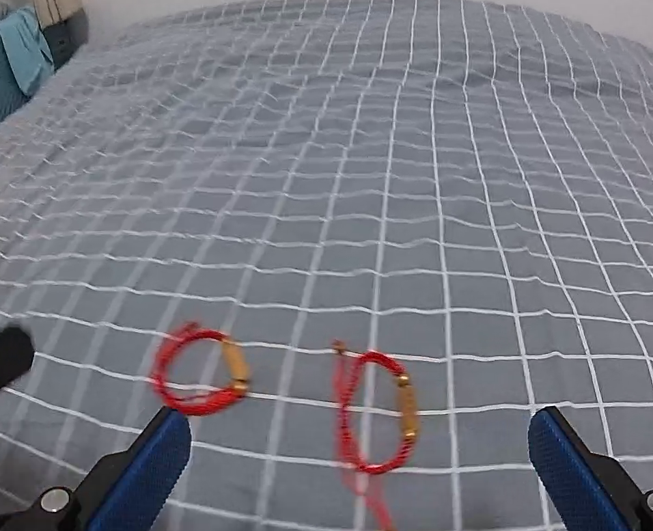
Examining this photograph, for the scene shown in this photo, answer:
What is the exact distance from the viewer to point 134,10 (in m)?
0.923

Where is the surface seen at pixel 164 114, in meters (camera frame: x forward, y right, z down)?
(0.595, -0.254, -0.237)

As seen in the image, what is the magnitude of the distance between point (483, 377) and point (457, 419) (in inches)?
1.32

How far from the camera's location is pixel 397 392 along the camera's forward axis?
0.765 feet

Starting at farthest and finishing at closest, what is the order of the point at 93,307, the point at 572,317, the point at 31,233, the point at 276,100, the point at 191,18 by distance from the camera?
the point at 191,18, the point at 276,100, the point at 31,233, the point at 93,307, the point at 572,317

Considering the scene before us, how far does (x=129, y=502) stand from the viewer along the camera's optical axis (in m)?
0.071

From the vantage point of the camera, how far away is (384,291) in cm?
29.3

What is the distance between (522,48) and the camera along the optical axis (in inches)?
25.06

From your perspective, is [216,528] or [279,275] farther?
[279,275]

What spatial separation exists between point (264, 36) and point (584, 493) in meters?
0.881

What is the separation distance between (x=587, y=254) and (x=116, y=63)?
0.955 meters

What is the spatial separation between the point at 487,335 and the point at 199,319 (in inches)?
7.68

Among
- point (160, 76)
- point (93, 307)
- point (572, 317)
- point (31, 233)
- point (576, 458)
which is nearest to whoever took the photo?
point (576, 458)

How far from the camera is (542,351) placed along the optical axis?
0.242 m

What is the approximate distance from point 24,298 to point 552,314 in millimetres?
443

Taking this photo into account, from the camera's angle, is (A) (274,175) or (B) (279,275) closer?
(B) (279,275)

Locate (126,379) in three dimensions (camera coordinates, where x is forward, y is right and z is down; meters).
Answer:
(0.250, -0.134, 0.073)

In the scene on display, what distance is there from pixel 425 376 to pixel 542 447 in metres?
0.148

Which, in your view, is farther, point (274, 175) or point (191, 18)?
point (191, 18)

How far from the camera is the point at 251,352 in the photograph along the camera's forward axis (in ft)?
0.847

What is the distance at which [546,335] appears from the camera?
0.823 feet

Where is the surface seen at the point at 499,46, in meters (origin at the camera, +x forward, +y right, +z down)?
(0.643, 0.301, -0.403)

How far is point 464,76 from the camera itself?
0.610 metres
